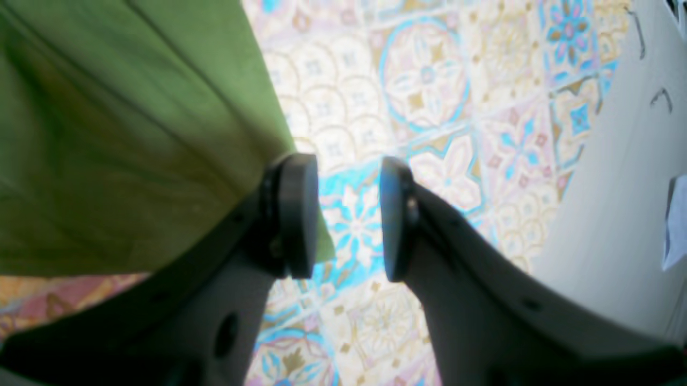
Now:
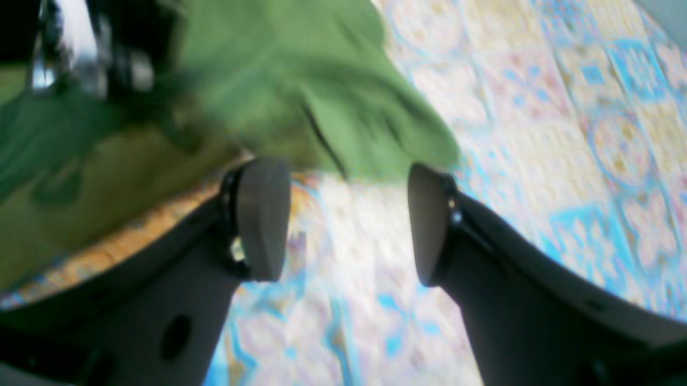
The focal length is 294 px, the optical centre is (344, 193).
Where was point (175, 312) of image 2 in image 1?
on the gripper
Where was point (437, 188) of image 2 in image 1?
on the gripper
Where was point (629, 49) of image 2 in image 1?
out of view
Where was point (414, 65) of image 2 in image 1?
out of view
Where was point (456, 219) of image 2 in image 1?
on the gripper
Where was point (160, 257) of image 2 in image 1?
on the gripper
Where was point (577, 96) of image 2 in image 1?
out of view
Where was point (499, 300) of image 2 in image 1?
on the gripper
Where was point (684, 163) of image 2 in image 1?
out of view
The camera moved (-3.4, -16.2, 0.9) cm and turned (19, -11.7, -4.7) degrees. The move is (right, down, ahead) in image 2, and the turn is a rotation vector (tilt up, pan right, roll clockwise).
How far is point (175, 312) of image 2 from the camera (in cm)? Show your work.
Match in image 1: it moves with the camera, so can't triangulate
Depth ≈ 6.6 cm
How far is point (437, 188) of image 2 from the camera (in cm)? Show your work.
Match in image 1: it moves with the camera, so can't triangulate
Depth ≈ 8.9 cm
